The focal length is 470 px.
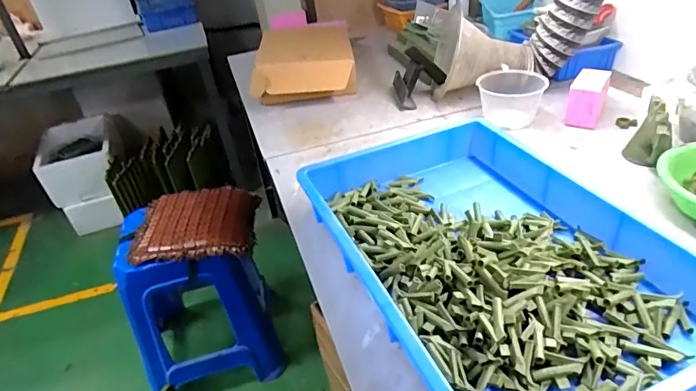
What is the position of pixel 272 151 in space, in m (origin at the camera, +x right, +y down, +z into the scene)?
(-0.164, -0.096, 1.014)

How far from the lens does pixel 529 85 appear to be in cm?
110.8

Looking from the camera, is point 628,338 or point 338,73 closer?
point 628,338

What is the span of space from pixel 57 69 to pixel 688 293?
2.029 metres

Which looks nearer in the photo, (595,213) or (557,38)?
(595,213)

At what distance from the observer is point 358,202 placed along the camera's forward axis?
773 millimetres

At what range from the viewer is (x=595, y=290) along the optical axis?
0.582 meters

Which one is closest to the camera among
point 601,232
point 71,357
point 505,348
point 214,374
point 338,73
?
point 505,348

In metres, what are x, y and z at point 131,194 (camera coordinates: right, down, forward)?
(-0.827, -0.005, 1.796)

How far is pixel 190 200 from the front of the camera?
1279 millimetres

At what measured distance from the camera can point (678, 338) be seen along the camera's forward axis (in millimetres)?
541

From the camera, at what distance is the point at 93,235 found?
1932 millimetres

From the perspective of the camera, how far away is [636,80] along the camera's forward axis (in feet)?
3.682

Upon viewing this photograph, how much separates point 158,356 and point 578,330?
42.28 inches

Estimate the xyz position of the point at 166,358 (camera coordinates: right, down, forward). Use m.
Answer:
(-0.488, 0.440, 1.268)

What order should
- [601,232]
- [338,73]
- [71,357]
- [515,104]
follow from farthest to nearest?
[71,357]
[338,73]
[515,104]
[601,232]

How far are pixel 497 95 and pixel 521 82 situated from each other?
124 mm

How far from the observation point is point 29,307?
5.497 feet

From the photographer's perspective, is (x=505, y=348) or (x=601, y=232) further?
(x=601, y=232)

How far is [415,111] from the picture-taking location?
1111 millimetres

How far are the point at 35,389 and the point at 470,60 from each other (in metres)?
1.608

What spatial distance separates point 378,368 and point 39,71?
70.18 inches

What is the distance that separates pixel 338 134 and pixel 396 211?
365mm
